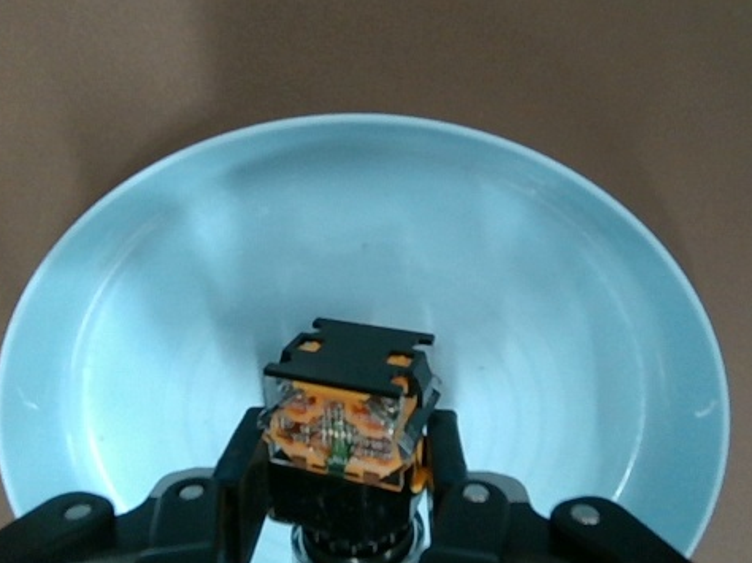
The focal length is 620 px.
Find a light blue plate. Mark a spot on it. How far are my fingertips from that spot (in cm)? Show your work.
Where the fingertips would meet: pixel (348, 464), depth ≈ 16.4 cm
Light blue plate: pixel (578, 359), depth ≈ 16.0 cm
Forward = object depth - fingertip depth = 16.0 - 16.4 = -0.4 cm
Right of the fingertips ≈ 6.0 cm
Down from the fingertips ≈ -2.9 cm
Straight-line distance = sqrt(forward^2 + right^2 + down^2) = sqrt((-0.4)^2 + 6.0^2 + (-2.9)^2) = 6.7 cm
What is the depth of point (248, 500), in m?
0.130
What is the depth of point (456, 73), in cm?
14.2
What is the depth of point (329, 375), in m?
0.133
